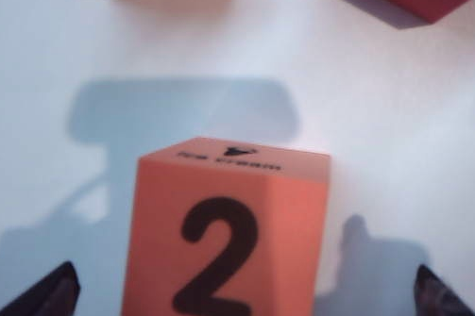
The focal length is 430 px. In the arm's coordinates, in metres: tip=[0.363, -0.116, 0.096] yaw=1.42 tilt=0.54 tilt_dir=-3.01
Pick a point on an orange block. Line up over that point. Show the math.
Orange block: pixel (229, 215)
Where the gripper would land: (255, 261)
Error right in the image ~ -0.007 m
Error up in the image ~ 0.011 m
Image right, in the arm's axes = (cos(yaw), sin(yaw)) = (cos(1.42), sin(1.42)) = (0.150, 0.989)
Image up, in the arm's axes = (-sin(yaw), cos(yaw)) = (-0.989, 0.150)
Move = error right * image right + error up * image up = -0.007 * (0.150, 0.989) + 0.011 * (-0.989, 0.150) = (-0.012, -0.005) m
New position = tip + move = (0.363, -0.116) + (-0.012, -0.005) = (0.351, -0.121) m
Distance to move = sqrt((-0.012)**2 + (-0.005)**2) = 0.013 m
Already lined up (within 0.02 m)? 0.013 < 0.02, so yes
